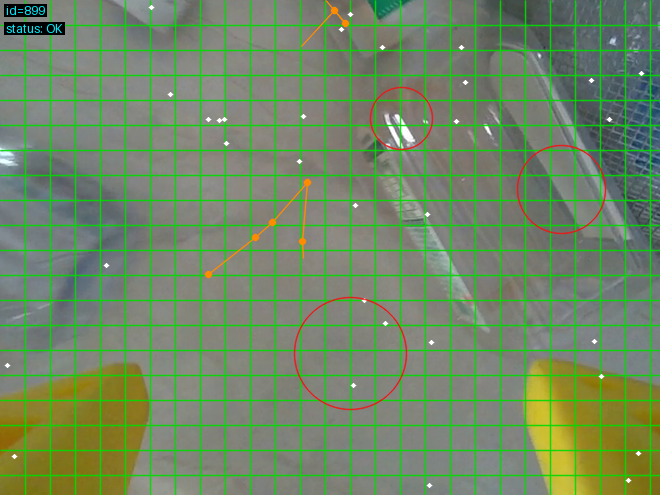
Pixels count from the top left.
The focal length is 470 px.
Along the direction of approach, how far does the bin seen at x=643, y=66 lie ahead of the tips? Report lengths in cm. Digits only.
6.8
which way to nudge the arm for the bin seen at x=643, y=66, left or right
right
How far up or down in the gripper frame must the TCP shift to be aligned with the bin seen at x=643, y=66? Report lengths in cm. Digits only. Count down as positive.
-5.1
